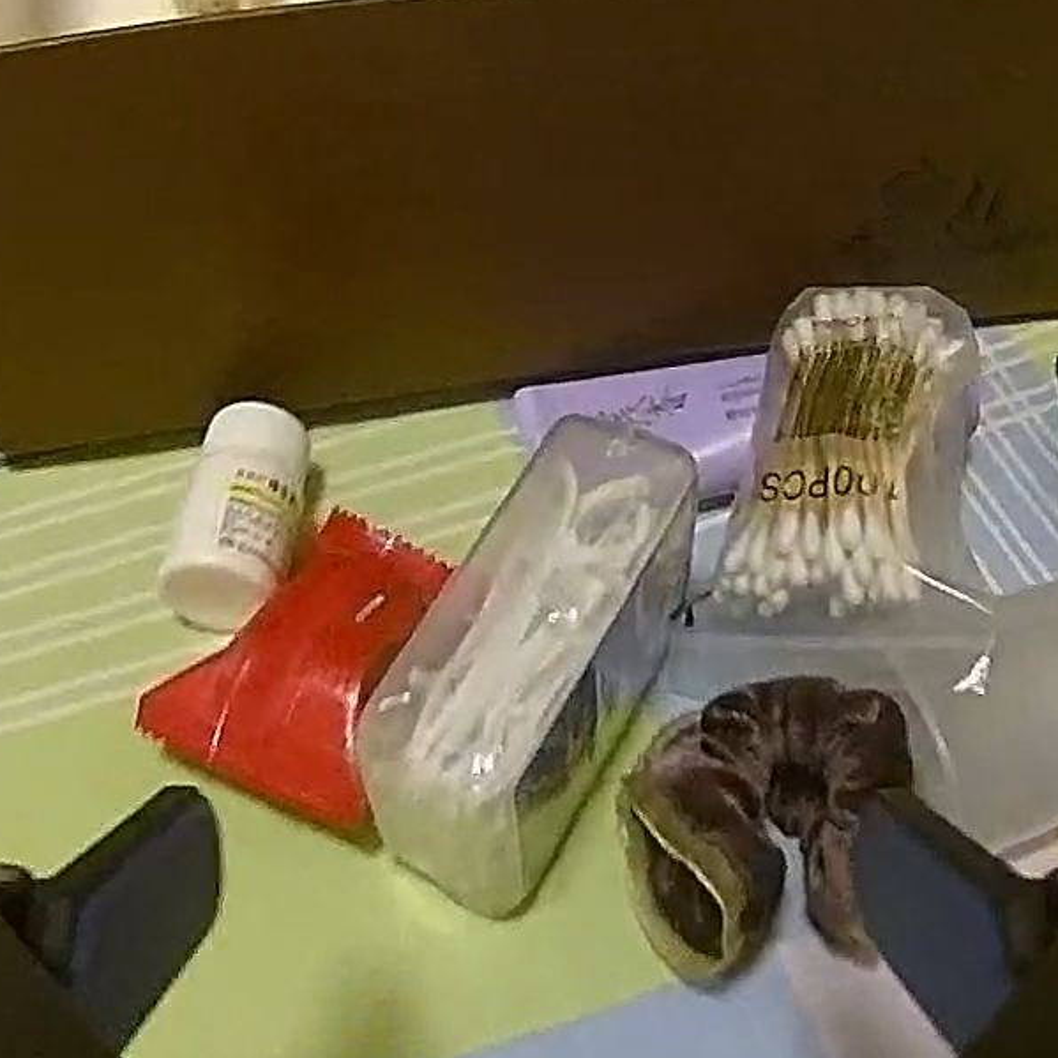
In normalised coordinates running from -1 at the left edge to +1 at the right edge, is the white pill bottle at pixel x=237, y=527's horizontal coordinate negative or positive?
negative

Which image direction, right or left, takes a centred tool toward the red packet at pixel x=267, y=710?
left

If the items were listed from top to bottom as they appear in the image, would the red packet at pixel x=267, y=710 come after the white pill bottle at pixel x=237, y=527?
yes

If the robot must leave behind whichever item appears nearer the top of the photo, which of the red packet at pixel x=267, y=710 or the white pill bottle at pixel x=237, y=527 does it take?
the red packet

